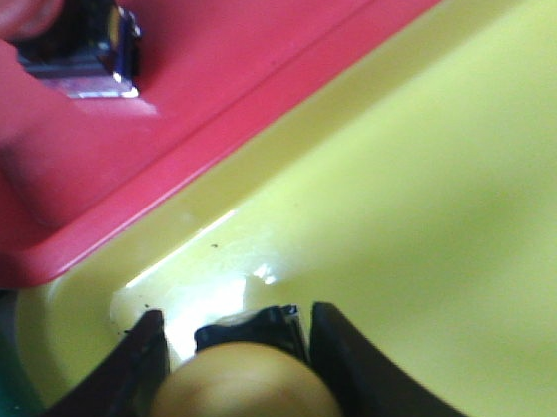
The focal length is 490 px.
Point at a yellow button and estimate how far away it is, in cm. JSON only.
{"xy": [248, 408], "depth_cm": 8.3}
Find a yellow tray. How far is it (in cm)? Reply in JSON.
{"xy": [417, 232], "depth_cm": 19.2}
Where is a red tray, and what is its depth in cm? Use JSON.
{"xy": [218, 95], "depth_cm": 20.8}
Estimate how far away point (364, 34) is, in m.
0.170
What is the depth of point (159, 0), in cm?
21.5
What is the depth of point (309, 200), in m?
0.200
